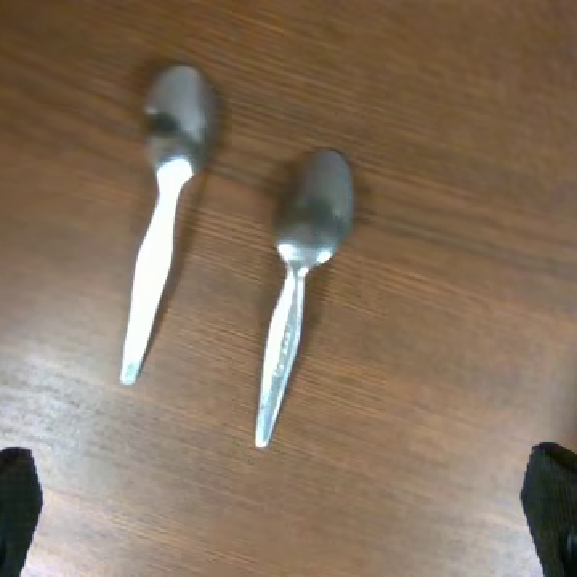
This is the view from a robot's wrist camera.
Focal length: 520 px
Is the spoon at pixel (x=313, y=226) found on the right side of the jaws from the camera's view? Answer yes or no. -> Yes.
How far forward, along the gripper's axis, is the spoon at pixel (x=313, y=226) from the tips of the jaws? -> 0.120 m.
